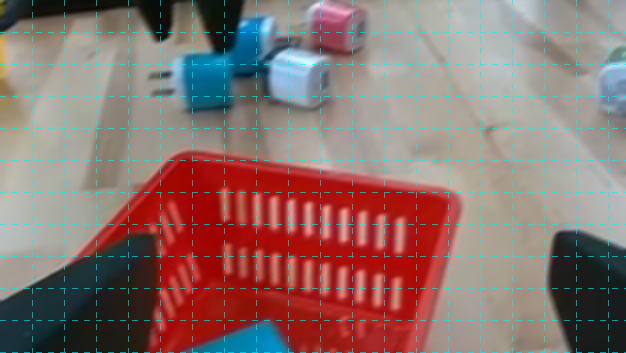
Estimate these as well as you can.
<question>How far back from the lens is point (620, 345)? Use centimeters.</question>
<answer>Estimated at 8.9 centimeters.</answer>
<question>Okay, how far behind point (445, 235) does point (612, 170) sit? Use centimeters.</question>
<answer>by 12.4 centimeters</answer>
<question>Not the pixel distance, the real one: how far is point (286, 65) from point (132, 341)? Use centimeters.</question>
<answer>It's about 32.0 centimeters.</answer>
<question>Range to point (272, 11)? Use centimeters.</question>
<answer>Approximately 55.0 centimeters.</answer>
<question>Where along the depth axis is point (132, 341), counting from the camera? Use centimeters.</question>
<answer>Point (132, 341) sits about 9.4 centimeters away.</answer>
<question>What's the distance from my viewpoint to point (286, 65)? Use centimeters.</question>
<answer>Roughly 40.2 centimeters from the viewpoint.</answer>
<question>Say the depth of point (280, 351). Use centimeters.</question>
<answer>23.2 centimeters or so.</answer>
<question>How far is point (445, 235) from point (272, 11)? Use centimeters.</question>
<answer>Around 37.4 centimeters, point to point.</answer>
